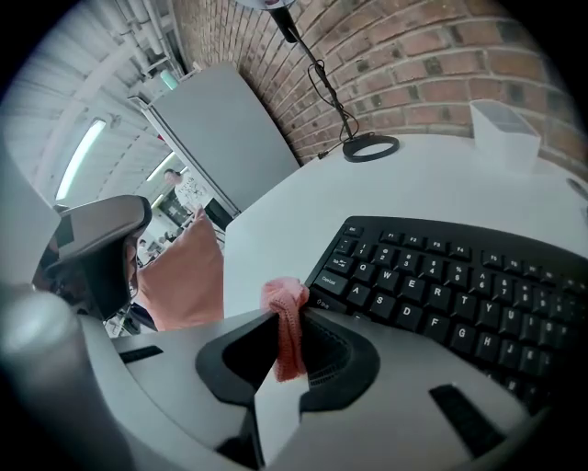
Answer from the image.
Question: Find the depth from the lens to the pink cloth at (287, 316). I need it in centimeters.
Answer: Close to 9.4 cm.

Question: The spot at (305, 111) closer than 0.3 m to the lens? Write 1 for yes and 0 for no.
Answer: 0

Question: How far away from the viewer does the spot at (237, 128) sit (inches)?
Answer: I'd estimate 23.6 in.

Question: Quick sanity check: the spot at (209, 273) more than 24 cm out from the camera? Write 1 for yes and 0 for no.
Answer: 1

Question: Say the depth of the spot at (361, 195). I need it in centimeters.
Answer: Around 19.8 cm.

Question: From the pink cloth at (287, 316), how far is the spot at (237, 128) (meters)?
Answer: It comes to 0.868 m.

